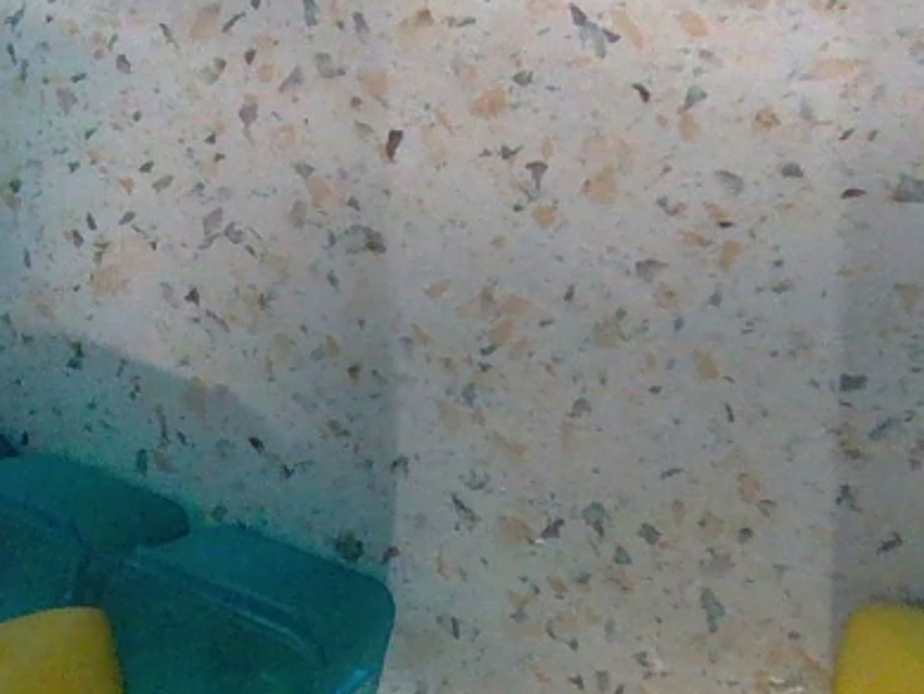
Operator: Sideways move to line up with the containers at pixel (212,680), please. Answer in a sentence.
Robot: I need to move sideways to line up with the containers at pixel (212,680), and the move is 2.7 centimetres left.
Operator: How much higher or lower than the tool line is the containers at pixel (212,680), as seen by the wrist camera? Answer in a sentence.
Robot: In the end effector frame, the vertical misalignment between the approach axis and the containers at pixel (212,680) is 0.2 centimetres down.
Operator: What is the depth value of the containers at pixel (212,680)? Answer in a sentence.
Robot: From where the picture was taken, the containers at pixel (212,680) is about 9.2 centimetres away.
